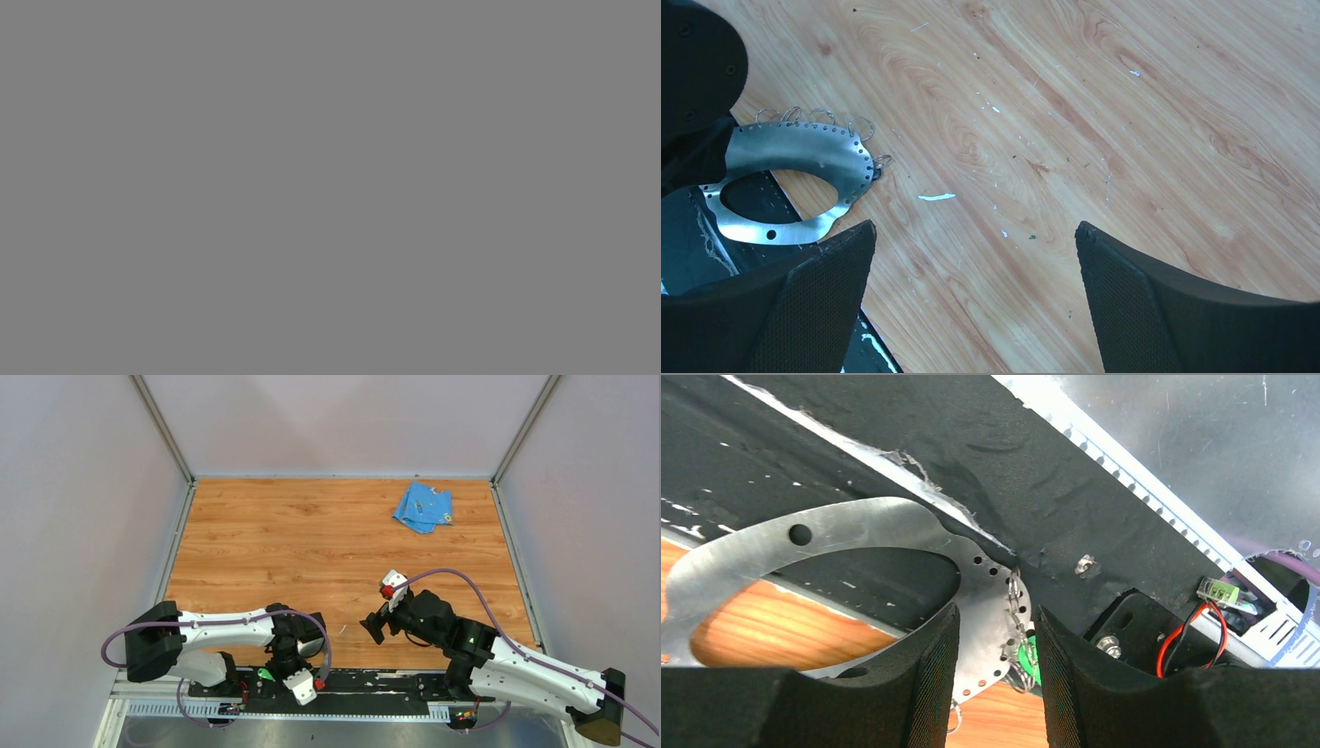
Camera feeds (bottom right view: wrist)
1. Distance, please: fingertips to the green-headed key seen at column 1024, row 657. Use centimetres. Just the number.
5
